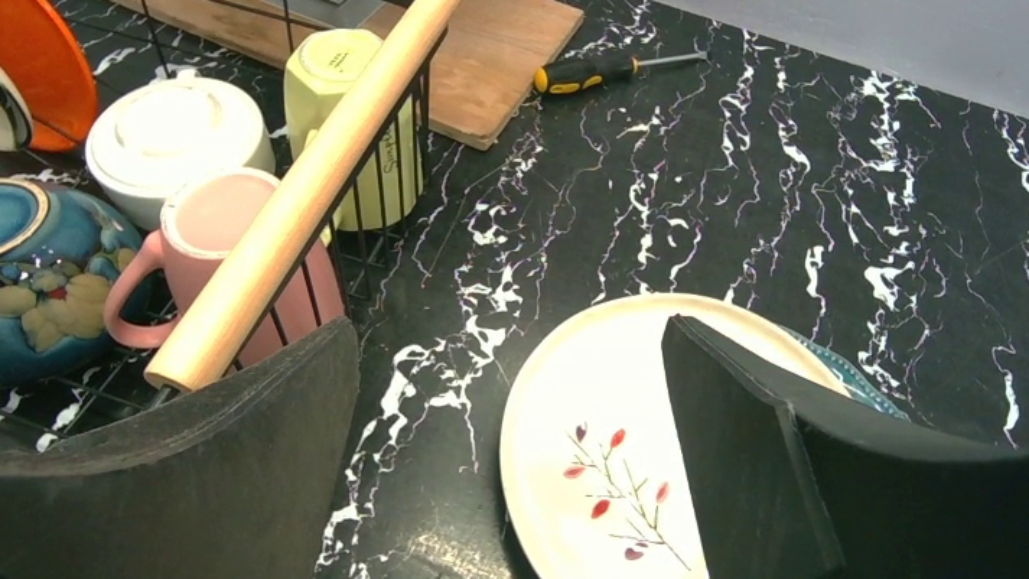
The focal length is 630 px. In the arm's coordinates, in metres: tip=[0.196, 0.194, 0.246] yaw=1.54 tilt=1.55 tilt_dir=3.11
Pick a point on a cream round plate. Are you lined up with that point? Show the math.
Cream round plate: at (589, 448)
Spot straight below the gripper: (477, 557)
Error right in the picture ≈ 0.059 m
Error up in the picture ≈ 0.050 m
Picture right, in the arm's axes = (cos(yaw), sin(yaw)) = (cos(1.54), sin(1.54)) = (0.031, 1.000)
Picture up, in the arm's axes = (-sin(yaw), cos(yaw)) = (-1.000, 0.031)
Move = error right × picture right + error up × picture up = 0.059 × (0.031, 1.000) + 0.050 × (-1.000, 0.031) = (-0.048, 0.061) m
Goal = tip + move = (0.196, 0.194) + (-0.048, 0.061) = (0.148, 0.255) m
Length of the move = √((-0.048)² + 0.061²) = 0.078 m
Lined up (within 0.02 m)? 0.078 ≥ 0.02, so no
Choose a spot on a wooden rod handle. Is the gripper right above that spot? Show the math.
Wooden rod handle: at (194, 357)
Spot straight below the gripper: (477, 557)
Error right in the picture ≈ -0.086 m
Error up in the picture ≈ 0.007 m
Picture right, in the arm's axes = (cos(yaw), sin(yaw)) = (cos(1.54), sin(1.54)) = (0.031, 1.000)
Picture up, in the arm's axes = (-sin(yaw), cos(yaw)) = (-1.000, 0.031)
Move = error right × picture right + error up × picture up = -0.086 × (0.031, 1.000) + 0.007 × (-1.000, 0.031) = (-0.010, -0.086) m
Goal = tip + move = (0.196, 0.194) + (-0.010, -0.086) = (0.186, 0.108) m
Length of the move = √((-0.010)² + (-0.086)²) = 0.087 m
Lined up (within 0.02 m)? 0.087 ≥ 0.02, so no
